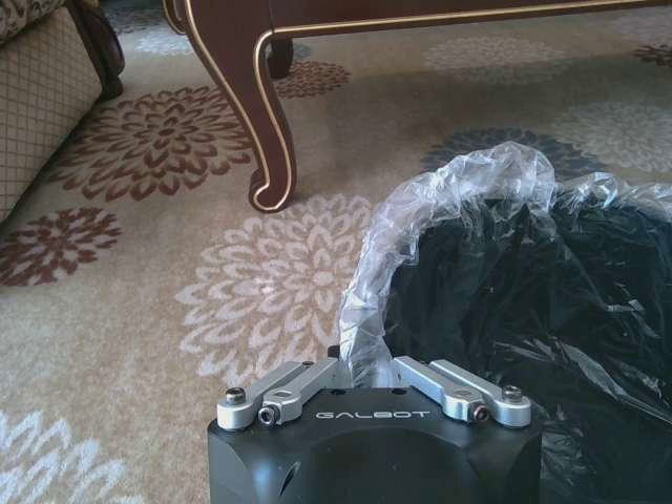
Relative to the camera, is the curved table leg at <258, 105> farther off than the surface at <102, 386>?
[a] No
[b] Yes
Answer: [b] Yes
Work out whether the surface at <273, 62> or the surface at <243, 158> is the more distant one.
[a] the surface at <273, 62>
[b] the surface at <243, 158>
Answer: [a] the surface at <273, 62>
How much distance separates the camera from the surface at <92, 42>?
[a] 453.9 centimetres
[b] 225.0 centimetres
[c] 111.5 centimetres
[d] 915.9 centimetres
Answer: [c] 111.5 centimetres
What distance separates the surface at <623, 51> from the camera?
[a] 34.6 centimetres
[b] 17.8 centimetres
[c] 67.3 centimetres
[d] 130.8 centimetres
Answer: [d] 130.8 centimetres
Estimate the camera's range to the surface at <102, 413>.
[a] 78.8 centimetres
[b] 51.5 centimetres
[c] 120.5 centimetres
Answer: [b] 51.5 centimetres
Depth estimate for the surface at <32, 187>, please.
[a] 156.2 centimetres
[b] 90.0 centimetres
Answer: [b] 90.0 centimetres
